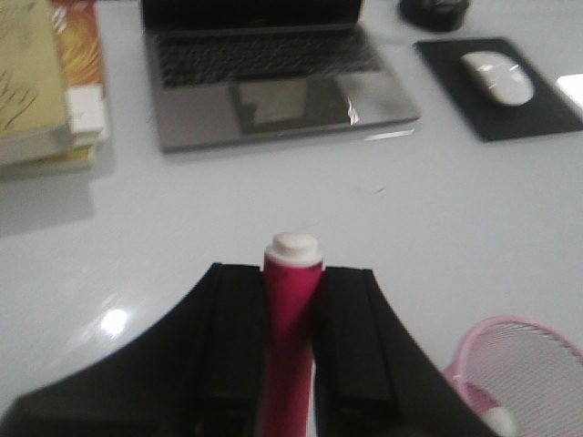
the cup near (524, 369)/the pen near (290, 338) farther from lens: the cup
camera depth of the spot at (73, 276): 14 inches
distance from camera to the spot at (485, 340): 11 inches
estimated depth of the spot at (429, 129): 21 inches
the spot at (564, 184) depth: 20 inches
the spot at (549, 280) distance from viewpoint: 16 inches
